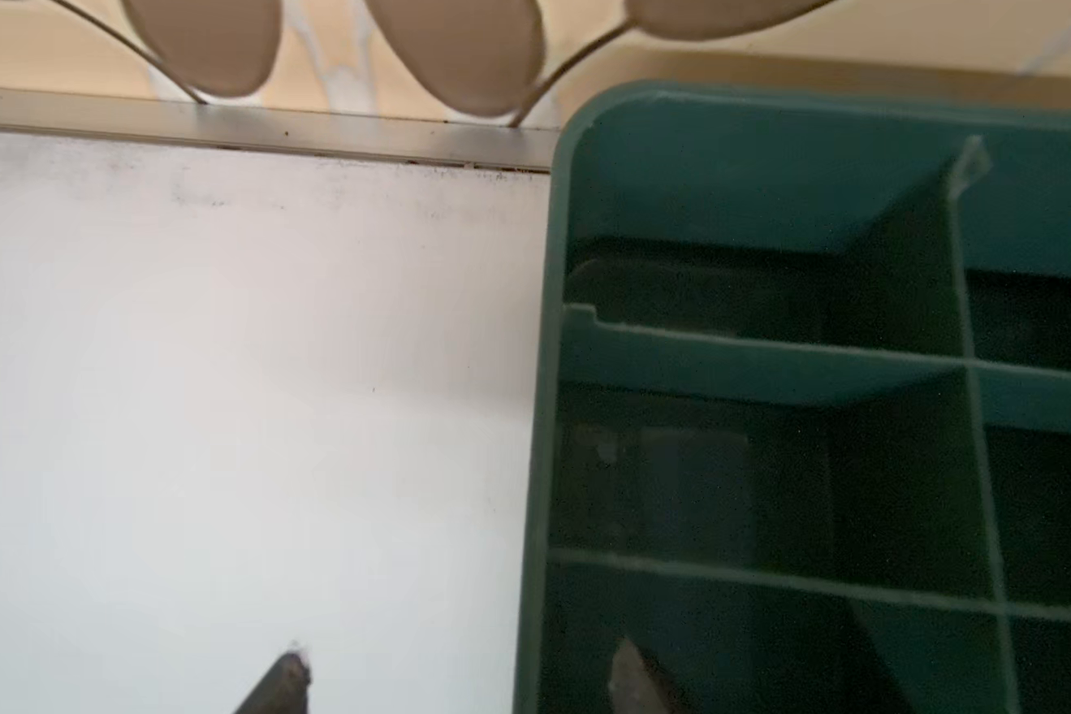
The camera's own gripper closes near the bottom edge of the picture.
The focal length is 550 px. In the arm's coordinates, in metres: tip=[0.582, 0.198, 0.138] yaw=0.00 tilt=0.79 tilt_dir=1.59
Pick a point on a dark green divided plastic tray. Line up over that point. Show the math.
Dark green divided plastic tray: at (950, 662)
Where the gripper would land: (461, 625)
Gap right in the image ~ 0.135 m
Gap up in the image ~ -0.005 m
Image right, in the arm's axes = (cos(yaw), sin(yaw)) = (cos(0.00), sin(0.00)) = (1.000, 0.000)
Image up, in the arm's axes = (-sin(yaw), cos(yaw)) = (0.000, 1.000)
Move = gap right * image right + gap up * image up = 0.135 * (1.000, 0.000) + (-0.005) * (0.000, 1.000) = (0.135, -0.005) m
Goal = tip + move = (0.582, 0.198) + (0.135, -0.005) = (0.717, 0.193) m
Length of the move = sqrt(0.135**2 + (-0.005)**2) = 0.135 m
Lined up before moving (within 0.02 m)? 0.135 >= 0.02, so no
